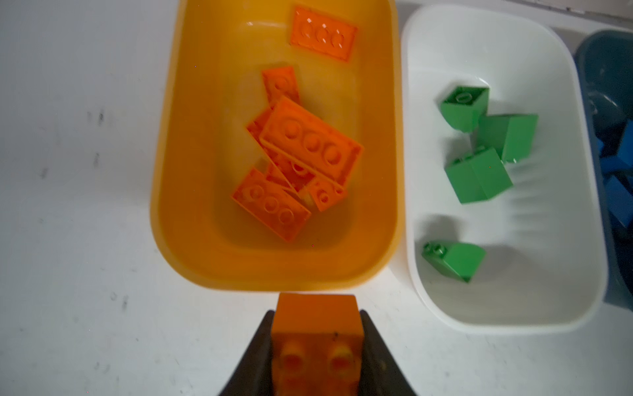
Seen from the camera, which is farther off, the long orange studded plastic brick at (x=316, y=329) or pixel (x=85, y=165)?
Pixel (x=85, y=165).

Seen from the camera, which is farther off, the yellow-orange rounded plastic tub at (x=191, y=172) or pixel (x=521, y=228)?
Pixel (x=521, y=228).

Seen from the camera, which is farther off, pixel (x=482, y=141) or pixel (x=153, y=260)?
Pixel (x=482, y=141).

Let me know the depth of pixel (x=459, y=271).
Approximately 187 mm.

Need depth of pixel (x=59, y=146) from the camera.
Approximately 193 mm.

From this vantage point, how far off is pixel (x=455, y=377)?
Approximately 207 mm.

Find the real distance, not the image one, between pixel (x=455, y=377) and the yellow-orange rounded plastic tub at (x=191, y=172).
Approximately 289 mm.

